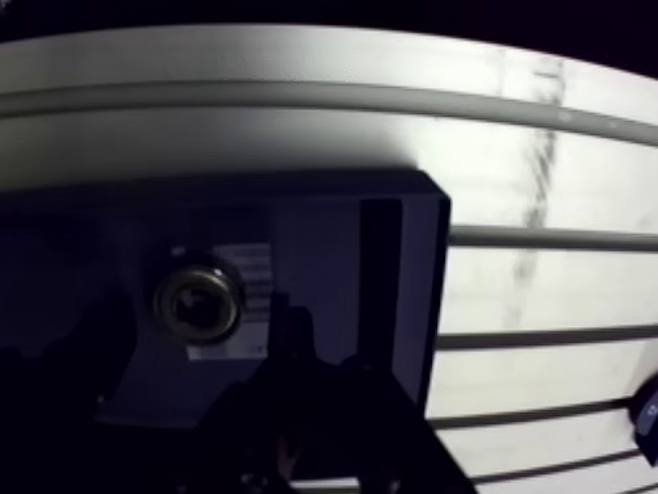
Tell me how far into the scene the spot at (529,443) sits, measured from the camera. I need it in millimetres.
248
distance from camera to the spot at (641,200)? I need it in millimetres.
193
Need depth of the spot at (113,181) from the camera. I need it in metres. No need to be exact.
0.17
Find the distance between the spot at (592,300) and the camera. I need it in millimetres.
211
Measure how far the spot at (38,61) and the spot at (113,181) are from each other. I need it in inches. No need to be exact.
2
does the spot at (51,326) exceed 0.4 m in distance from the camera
No
